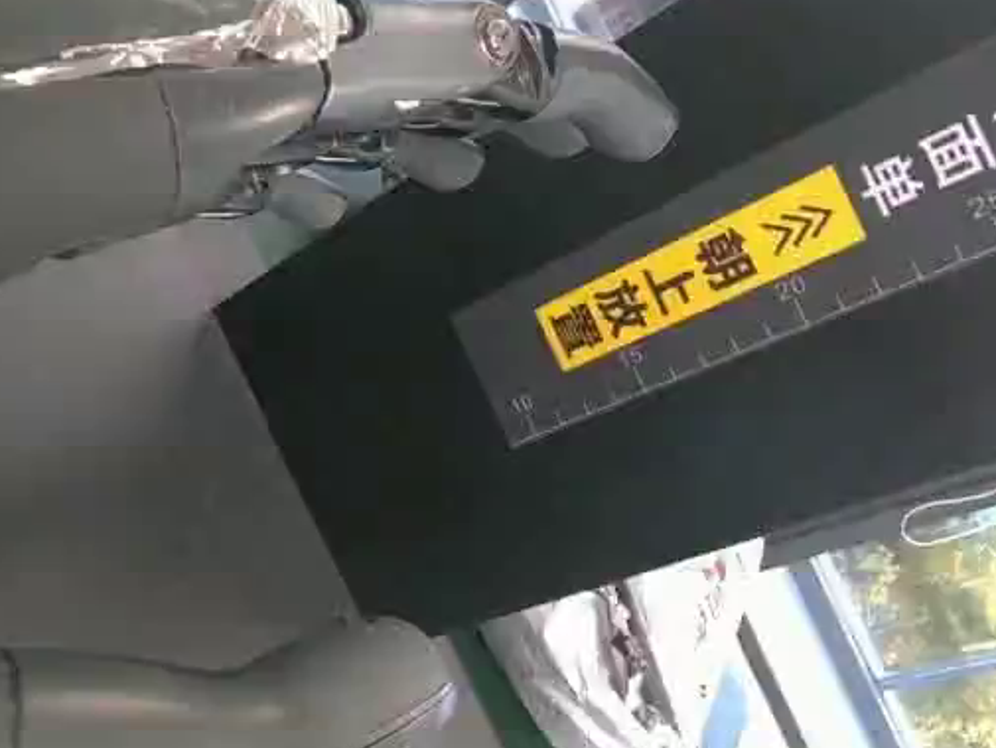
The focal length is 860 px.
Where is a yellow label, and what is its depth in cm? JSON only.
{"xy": [793, 225], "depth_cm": 23.2}
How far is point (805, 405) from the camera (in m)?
0.241
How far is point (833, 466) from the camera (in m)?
0.241
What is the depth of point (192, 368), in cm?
31.9
